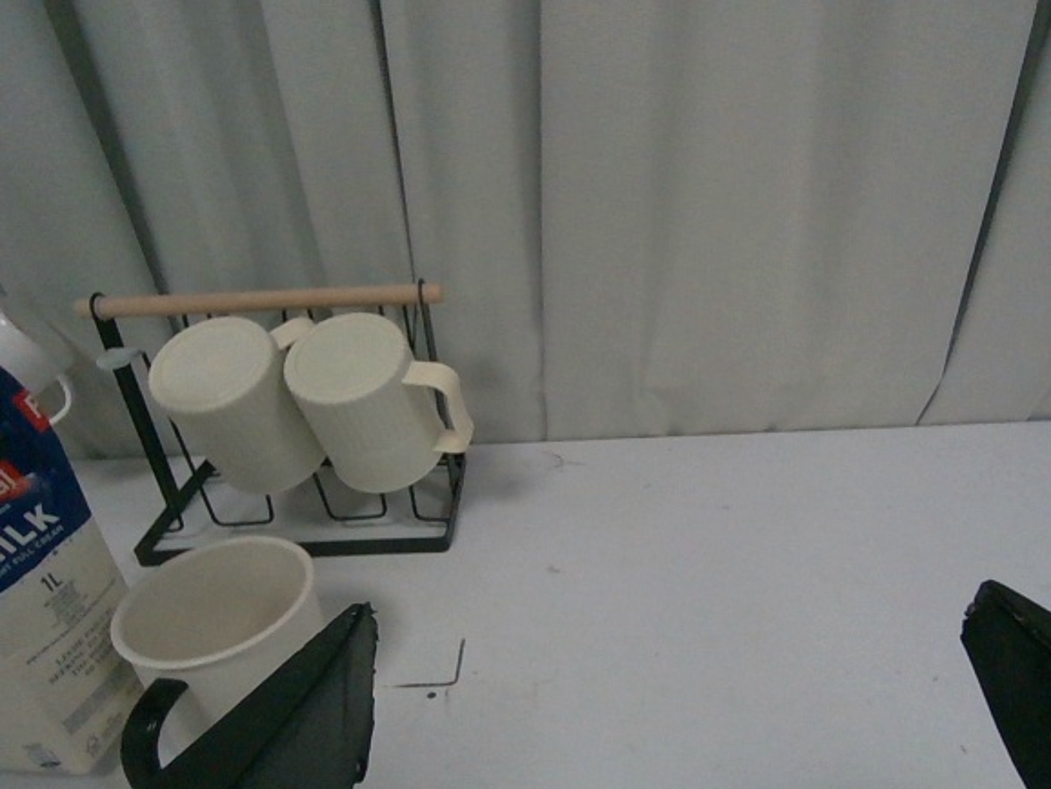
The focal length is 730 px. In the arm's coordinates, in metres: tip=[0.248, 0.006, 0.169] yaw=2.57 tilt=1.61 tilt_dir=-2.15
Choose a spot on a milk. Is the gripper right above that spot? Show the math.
Milk: pixel (46, 602)
Going straight down, the gripper lands: below the picture
Error right in the picture ≈ -0.254 m
Error up in the picture ≈ 0.174 m
Picture right, in the arm's axes = (cos(yaw), sin(yaw)) = (cos(2.57), sin(2.57)) = (-0.841, 0.541)
Picture up, in the arm's axes = (-sin(yaw), cos(yaw)) = (-0.541, -0.841)
Move = error right × picture right + error up × picture up = -0.254 × (-0.841, 0.541) + 0.174 × (-0.541, -0.841) = (0.119, -0.284) m
Target = tip + move = (0.248, 0.006) + (0.119, -0.284) = (0.367, -0.278) m
Distance to move = √(0.119² + (-0.284)²) = 0.308 m
Lined up (within 0.02 m)? 0.308 ≥ 0.02, so no
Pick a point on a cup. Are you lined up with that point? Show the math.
Cup: pixel (202, 628)
Going straight down, the gripper lands: below the picture
Error right in the picture ≈ -0.226 m
Error up in the picture ≈ 0.228 m
Picture right, in the arm's axes = (cos(yaw), sin(yaw)) = (cos(2.57), sin(2.57)) = (-0.841, 0.541)
Picture up, in the arm's axes = (-sin(yaw), cos(yaw)) = (-0.541, -0.841)
Move = error right × picture right + error up × picture up = -0.226 × (-0.841, 0.541) + 0.228 × (-0.541, -0.841) = (0.067, -0.314) m
Target = tip + move = (0.248, 0.006) + (0.067, -0.314) = (0.315, -0.308) m
Distance to move = √(0.067² + (-0.314)²) = 0.321 m
Lined up (within 0.02 m)? 0.321 ≥ 0.02, so no
